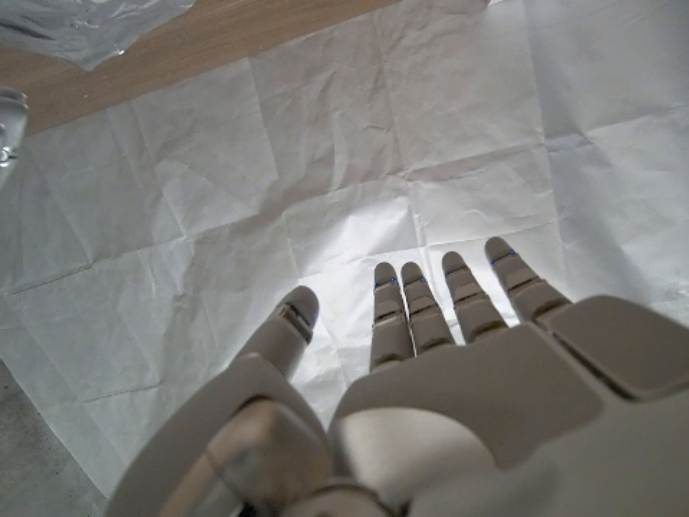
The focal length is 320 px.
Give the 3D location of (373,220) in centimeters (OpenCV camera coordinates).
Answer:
(5.4, -6.0, 55.3)

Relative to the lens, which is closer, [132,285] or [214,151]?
[214,151]

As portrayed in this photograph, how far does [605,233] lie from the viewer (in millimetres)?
506

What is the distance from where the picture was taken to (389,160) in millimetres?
535

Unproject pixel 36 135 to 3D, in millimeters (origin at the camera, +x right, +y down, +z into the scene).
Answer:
(-593, -219, 707)

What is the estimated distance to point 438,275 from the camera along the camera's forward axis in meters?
0.554

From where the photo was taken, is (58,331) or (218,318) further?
(58,331)

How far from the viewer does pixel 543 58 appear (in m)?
0.485

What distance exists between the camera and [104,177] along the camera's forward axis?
2.298 ft

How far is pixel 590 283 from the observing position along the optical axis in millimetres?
513

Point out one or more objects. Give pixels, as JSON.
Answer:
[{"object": "foil", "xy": [59, 22]}]

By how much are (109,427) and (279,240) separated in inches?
29.59

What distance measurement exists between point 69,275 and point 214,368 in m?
0.382

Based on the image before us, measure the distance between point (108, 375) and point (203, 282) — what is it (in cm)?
40.7

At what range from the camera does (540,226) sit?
1.672 feet

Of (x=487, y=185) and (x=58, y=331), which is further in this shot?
(x=58, y=331)

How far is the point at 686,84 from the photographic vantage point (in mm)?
434

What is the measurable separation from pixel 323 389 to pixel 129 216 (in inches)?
20.64
